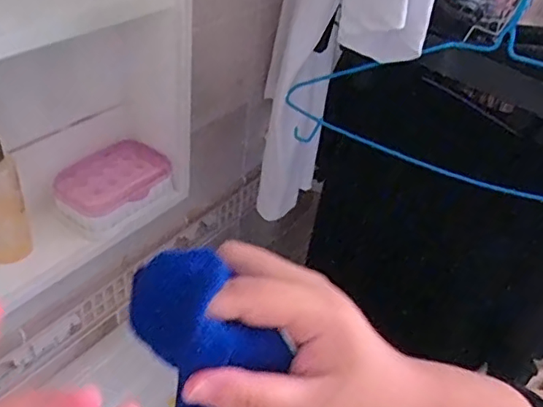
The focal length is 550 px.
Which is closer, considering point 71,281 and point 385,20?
point 385,20

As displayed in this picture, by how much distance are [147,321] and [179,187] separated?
0.400m

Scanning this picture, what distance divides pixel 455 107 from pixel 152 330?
1.481 feet

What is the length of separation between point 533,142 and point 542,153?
0.018m

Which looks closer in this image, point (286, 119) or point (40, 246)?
point (40, 246)

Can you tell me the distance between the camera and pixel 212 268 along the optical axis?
0.267 m

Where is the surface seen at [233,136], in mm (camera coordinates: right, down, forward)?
(-63, -110, 899)

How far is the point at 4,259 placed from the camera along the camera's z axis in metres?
0.522

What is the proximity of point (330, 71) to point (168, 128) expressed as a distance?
0.634 feet

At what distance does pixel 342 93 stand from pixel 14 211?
0.416 meters

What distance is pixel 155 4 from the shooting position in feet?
1.680

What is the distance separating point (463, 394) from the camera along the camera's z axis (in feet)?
1.034

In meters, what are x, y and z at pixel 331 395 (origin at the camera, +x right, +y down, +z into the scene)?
(0.028, 0.089, 0.255)

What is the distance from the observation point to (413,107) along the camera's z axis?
25.05 inches

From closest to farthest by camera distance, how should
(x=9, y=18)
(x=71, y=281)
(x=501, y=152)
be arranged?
(x=9, y=18) → (x=501, y=152) → (x=71, y=281)

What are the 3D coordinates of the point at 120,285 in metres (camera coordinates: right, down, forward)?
(-0.221, 0.121, 0.793)

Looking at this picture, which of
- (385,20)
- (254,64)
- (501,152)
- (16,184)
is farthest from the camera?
(254,64)

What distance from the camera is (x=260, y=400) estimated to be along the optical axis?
0.801 ft

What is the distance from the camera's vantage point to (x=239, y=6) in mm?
757

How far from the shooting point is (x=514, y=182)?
0.635 m

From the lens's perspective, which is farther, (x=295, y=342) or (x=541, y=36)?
(x=541, y=36)

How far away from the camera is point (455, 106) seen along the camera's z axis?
586 mm

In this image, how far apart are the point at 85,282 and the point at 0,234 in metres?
0.254
